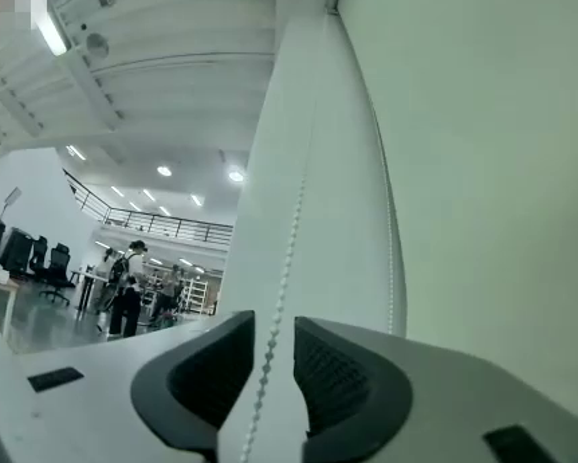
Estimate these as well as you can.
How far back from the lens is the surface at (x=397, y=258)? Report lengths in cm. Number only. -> 25.1
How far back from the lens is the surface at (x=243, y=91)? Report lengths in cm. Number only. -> 135.9
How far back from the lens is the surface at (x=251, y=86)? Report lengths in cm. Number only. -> 131.3
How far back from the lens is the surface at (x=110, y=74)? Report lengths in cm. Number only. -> 106.9
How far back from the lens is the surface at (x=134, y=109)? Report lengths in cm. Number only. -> 146.2
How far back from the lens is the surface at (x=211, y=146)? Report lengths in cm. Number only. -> 163.8
